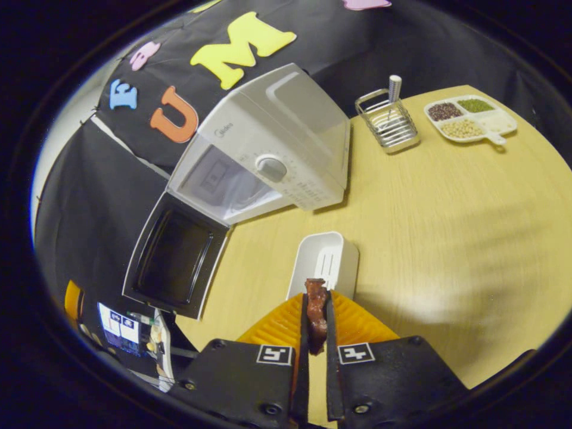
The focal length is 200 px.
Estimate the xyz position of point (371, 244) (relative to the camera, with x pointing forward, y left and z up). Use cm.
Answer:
(24.3, -11.8, -4.7)

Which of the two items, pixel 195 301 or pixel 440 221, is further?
pixel 195 301

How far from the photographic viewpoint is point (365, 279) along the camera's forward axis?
0.708 ft

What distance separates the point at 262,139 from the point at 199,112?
0.71 m

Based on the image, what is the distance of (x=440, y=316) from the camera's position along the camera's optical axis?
0.12m

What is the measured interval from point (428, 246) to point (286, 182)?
8.51 inches

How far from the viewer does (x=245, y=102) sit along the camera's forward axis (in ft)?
0.58

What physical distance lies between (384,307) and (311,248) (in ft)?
0.43

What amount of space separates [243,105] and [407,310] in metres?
0.32

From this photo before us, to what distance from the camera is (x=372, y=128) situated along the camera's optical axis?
0.30m

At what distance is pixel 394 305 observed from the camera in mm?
169

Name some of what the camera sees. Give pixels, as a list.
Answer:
- small white dish (325,261)

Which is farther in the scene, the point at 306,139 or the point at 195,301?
the point at 195,301

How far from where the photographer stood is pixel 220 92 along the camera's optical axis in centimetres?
57.8

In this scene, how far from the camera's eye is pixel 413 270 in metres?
0.18

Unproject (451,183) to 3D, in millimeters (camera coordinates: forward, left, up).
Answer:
(192, -233, 54)

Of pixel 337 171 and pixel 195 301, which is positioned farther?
pixel 195 301

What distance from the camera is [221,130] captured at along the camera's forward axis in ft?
0.67
